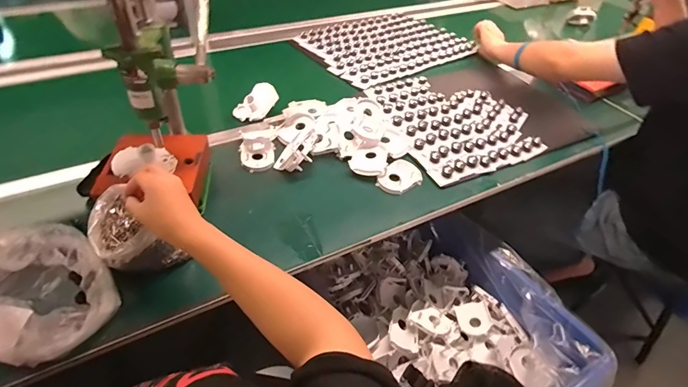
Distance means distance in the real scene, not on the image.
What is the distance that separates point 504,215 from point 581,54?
1.506 feet

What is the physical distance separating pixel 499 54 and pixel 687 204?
1.859ft

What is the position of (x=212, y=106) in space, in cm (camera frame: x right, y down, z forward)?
(-40.4, -26.7, 112.7)

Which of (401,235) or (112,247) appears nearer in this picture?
(112,247)

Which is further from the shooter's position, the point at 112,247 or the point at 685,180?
the point at 685,180

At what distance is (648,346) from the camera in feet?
4.112

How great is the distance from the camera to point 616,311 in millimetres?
1191

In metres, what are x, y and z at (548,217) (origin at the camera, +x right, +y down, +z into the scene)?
(0.578, 0.066, 1.096)

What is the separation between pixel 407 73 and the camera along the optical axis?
1.026m

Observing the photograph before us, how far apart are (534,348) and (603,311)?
64.2 cm

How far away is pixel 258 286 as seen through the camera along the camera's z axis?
0.408 meters

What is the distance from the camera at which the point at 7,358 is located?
0.420 meters

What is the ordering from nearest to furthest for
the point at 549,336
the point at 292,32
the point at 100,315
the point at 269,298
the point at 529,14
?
the point at 269,298, the point at 100,315, the point at 549,336, the point at 292,32, the point at 529,14

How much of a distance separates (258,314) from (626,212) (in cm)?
93.8

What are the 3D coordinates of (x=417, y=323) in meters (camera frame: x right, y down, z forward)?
(0.142, 0.254, 0.748)

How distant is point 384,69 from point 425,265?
21.00 inches

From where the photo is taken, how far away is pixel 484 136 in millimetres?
841

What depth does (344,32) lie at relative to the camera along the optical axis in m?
1.193

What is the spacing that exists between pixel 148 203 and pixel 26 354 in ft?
0.732

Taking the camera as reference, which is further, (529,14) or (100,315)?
(529,14)

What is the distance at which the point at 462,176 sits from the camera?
0.743 m

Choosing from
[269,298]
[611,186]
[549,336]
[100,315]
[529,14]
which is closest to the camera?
[269,298]

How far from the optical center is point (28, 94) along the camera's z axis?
0.861m
